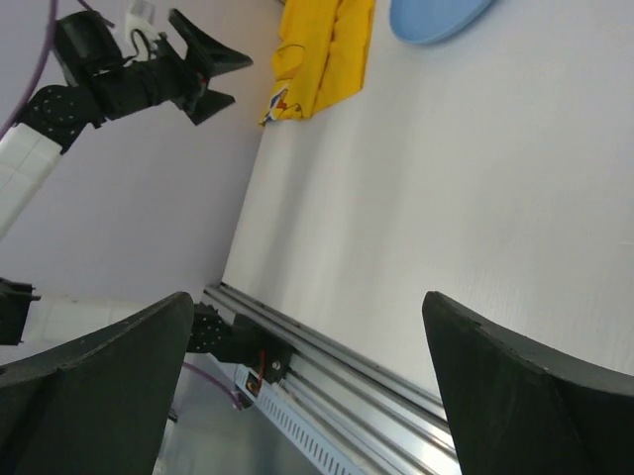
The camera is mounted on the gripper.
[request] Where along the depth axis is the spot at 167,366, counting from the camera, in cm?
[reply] Close to 12.2 cm.
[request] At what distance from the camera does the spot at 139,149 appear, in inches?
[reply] Maybe 32.0 in.
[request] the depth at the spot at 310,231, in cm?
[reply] 63.5 cm.
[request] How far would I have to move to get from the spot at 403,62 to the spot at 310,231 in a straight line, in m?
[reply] Best guess: 0.286 m.
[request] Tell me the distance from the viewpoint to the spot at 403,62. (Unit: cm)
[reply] 54.8 cm, roughly.
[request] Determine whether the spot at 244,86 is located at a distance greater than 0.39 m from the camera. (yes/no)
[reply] yes
